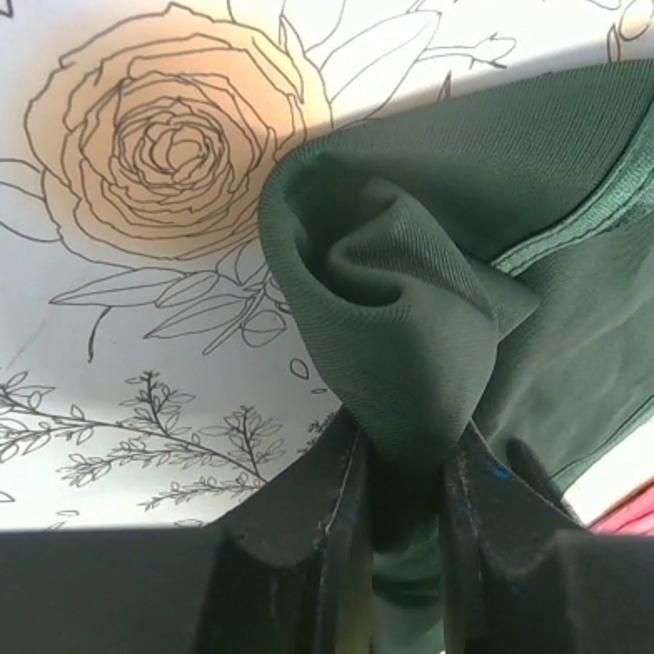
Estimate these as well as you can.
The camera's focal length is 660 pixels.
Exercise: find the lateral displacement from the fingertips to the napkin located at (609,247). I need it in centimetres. right 4.7
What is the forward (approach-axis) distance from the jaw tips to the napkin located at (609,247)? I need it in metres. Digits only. 0.031
